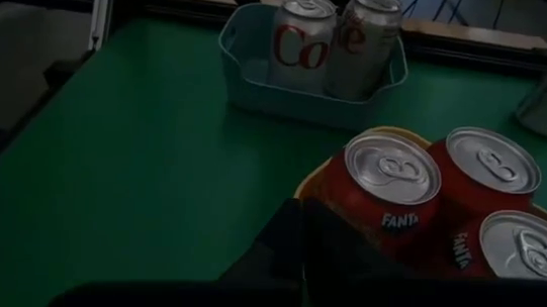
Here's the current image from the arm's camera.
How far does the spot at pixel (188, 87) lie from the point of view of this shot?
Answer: 41.8 cm
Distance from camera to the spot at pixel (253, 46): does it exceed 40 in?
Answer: nope
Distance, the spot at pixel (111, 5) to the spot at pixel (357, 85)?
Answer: 36.3 cm
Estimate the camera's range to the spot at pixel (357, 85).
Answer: 40.6 cm
